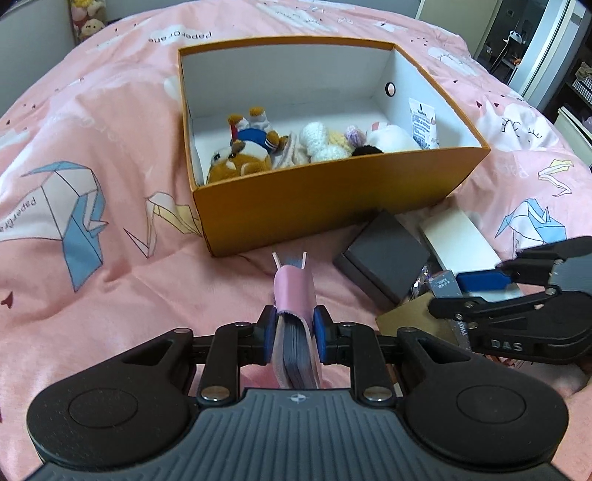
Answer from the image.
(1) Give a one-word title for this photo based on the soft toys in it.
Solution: Plushies
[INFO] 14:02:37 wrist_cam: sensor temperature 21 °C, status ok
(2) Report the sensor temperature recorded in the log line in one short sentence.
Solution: The sensor temperature was 21 °C.
(3) Estimate the distance between the camera and the pink notebook at 293,295. I need it in inches.
Solution: approx. 5.5 inches
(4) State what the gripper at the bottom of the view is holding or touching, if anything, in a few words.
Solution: a pink, folded, book-like item
(5) Distance, the orange box at 333,199 to the pink notebook at 293,295? I need it in inches.
Solution: approx. 4.5 inches
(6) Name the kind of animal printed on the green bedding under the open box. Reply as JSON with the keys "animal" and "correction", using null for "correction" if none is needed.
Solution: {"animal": "bird", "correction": "The bedding is pink, not green."}
